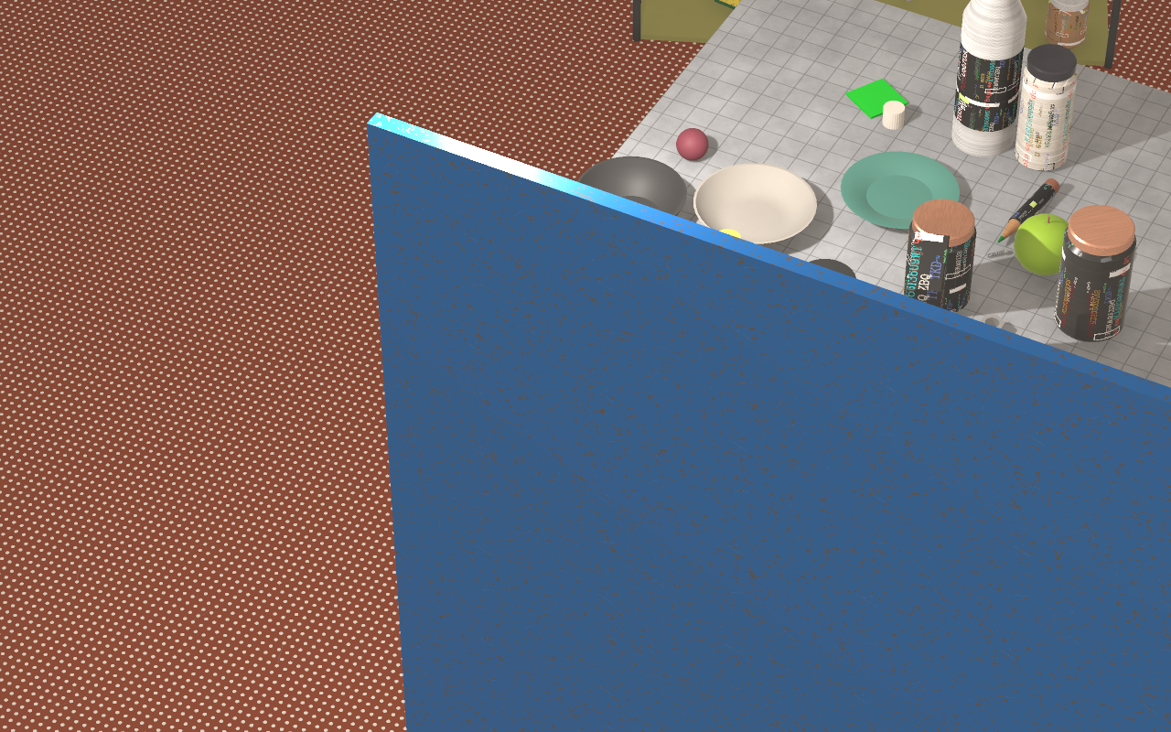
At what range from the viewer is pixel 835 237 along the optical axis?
3.893 meters

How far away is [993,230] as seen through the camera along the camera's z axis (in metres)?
3.901

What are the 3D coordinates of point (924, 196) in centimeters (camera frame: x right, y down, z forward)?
(40.9, -20.5, 394.1)

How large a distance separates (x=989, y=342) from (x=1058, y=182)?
840mm

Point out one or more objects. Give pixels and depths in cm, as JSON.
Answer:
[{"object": "plate", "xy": [896, 187], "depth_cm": 395.3}, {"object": "tile", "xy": [875, 97], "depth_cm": 407.9}]

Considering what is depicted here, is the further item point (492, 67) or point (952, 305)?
point (492, 67)

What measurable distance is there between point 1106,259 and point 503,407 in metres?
0.701

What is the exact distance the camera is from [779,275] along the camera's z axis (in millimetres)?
3225

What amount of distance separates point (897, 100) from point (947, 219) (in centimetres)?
38.2

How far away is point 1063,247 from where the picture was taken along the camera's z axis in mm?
3703

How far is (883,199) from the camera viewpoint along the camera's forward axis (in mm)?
3937

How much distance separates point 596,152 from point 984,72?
1.566m

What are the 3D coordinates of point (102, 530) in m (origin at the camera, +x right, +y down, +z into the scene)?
(-0.708, 0.241, 4.790)

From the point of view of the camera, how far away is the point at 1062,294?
373.3 centimetres

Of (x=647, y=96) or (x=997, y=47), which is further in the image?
(x=647, y=96)

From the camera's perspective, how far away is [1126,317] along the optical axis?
379.0 centimetres

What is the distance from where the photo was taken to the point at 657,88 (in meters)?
5.530
